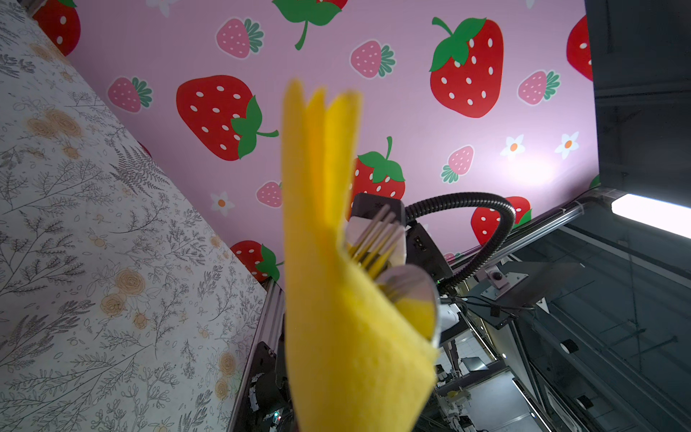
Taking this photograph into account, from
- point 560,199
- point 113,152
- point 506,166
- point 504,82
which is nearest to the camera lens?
point 113,152

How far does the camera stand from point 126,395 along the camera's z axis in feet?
0.931

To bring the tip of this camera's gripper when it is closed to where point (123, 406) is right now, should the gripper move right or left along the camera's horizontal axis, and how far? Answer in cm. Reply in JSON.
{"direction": "left", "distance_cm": 24.3}

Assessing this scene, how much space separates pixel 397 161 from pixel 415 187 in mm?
85

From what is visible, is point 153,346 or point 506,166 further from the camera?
point 506,166

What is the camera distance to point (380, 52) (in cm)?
51.7

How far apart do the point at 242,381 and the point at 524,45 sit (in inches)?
33.84

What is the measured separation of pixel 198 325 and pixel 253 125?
0.410m

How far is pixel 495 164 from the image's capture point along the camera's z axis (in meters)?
0.621

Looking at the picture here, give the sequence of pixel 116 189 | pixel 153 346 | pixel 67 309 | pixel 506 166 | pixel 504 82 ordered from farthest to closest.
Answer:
pixel 506 166 → pixel 504 82 → pixel 116 189 → pixel 153 346 → pixel 67 309

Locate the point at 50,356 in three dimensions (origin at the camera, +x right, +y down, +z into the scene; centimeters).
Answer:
(-29.0, 12.3, 24.4)

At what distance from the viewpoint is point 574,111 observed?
581mm

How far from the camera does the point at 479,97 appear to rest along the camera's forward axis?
21.93 inches

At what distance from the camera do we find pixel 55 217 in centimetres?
30.9

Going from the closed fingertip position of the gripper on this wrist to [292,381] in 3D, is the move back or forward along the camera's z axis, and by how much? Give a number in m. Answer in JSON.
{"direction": "back", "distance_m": 0.019}

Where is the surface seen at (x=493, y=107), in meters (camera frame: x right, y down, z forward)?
(0.372, -0.261, 0.567)

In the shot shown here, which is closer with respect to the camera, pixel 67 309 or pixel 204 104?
pixel 67 309

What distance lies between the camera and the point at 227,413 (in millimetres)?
387

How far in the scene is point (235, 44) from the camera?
0.503 metres

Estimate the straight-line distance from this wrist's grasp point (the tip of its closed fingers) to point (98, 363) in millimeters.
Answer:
340

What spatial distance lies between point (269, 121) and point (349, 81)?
20.0 centimetres

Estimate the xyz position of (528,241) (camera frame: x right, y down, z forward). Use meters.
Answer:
(0.545, 0.039, 0.681)

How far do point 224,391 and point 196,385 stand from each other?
0.183 feet

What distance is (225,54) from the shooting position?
509mm

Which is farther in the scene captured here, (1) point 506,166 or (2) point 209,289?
(1) point 506,166

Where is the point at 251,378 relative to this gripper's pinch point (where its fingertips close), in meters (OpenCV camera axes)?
(-0.157, 0.214, 0.358)

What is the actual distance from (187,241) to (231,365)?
0.244 m
